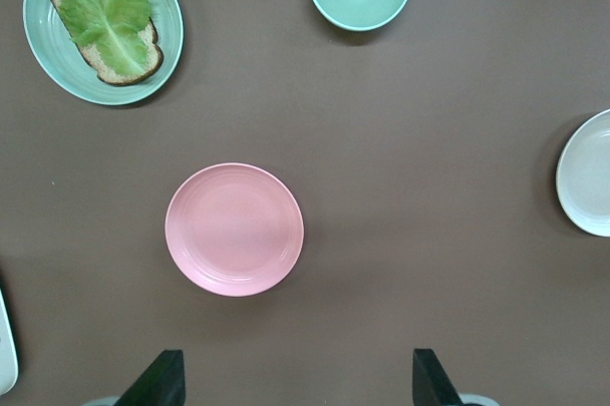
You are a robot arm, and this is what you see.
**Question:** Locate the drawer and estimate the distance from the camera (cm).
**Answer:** I can't tell, because I don't see any drawer.

